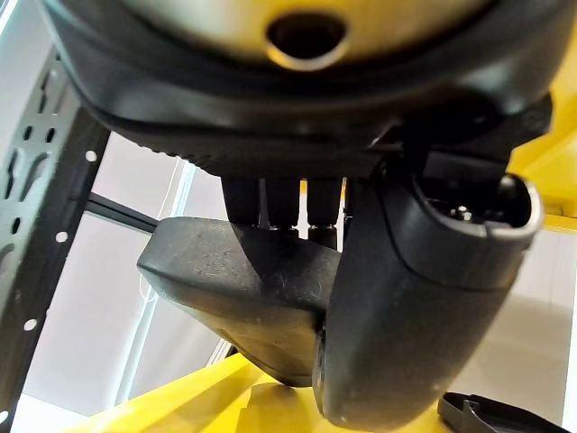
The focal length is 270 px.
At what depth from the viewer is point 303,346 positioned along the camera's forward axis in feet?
0.388

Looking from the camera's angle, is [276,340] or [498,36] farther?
[276,340]

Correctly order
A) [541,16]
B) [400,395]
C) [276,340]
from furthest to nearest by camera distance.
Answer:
[276,340] > [400,395] > [541,16]

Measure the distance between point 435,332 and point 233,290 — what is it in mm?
66

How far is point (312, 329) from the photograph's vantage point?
10.4cm

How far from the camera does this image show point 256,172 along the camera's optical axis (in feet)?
0.259

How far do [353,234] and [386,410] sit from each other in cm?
5.6

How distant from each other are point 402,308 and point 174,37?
7.2 centimetres

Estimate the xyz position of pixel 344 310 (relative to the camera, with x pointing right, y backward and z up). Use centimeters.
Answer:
(1.2, -8.0, -2.4)

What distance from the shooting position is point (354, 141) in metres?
0.062

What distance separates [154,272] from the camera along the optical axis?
0.341ft

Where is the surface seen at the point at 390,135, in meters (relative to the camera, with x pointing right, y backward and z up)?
(0.020, -0.062, 0.021)

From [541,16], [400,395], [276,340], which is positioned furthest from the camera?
[276,340]

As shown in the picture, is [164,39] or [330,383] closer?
[164,39]

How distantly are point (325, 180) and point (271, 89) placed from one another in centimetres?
6.1

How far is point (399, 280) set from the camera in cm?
6.2

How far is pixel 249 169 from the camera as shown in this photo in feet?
0.252

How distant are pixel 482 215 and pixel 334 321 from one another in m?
0.050

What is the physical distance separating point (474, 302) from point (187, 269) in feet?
0.299

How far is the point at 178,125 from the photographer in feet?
0.196

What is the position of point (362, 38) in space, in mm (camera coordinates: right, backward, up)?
(10, -46, 32)

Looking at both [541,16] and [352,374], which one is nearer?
[541,16]

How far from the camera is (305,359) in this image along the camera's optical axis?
13.8cm
